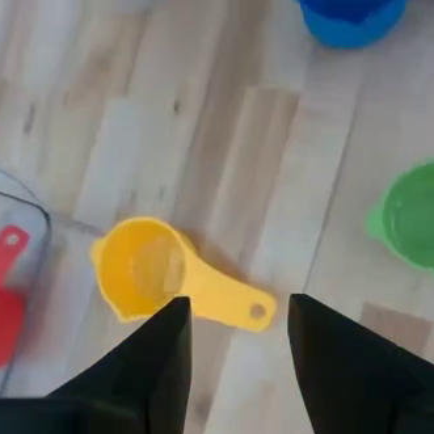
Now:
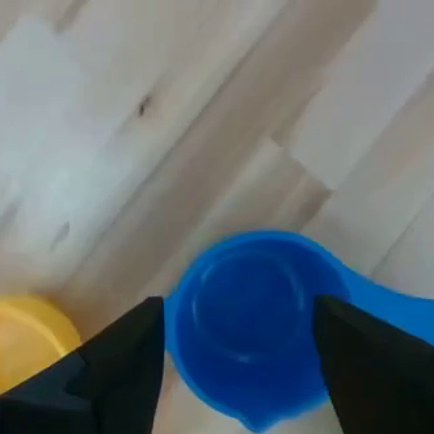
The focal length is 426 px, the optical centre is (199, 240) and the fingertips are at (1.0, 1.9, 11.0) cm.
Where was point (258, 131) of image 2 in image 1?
[240, 85]
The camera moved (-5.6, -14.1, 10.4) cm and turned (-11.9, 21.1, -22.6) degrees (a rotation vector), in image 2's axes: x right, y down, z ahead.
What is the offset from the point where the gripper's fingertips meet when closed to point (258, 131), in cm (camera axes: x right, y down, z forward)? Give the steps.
Match in image 1: (240, 85)
Lens distortion: small
With the camera's turn undone = (240, 85) rotated by (11.9, -21.1, 22.6) degrees = (163, -25)
Disparity in y = -25 - 131 = -156 px
Pixels from centre = -25 - 240 = -265 px
Depth = (focal length * move down - pixels from centre * move ahead) / disparity = (426 * (-14.1) - (-265) * 10.4) / (-156) = (-6006.6 - (-2756)) / (-156) = -3250.6 / (-156) = 20.8 cm
Right of the camera = (x - centre x) * depth / focal length = (258 - 199) * 20.8 / 426 = 2.9 cm
Down from the camera = (y - centre y) * depth / focal length = (131 - 240) * 20.8 / 426 = -5.3 cm
Offset = (right, down, depth) - fingertips = (2.9, -5.3, 20.8) - (1.0, 1.9, 11.0) = (1.9, -7.2, 9.8) cm
Between the fingers? no
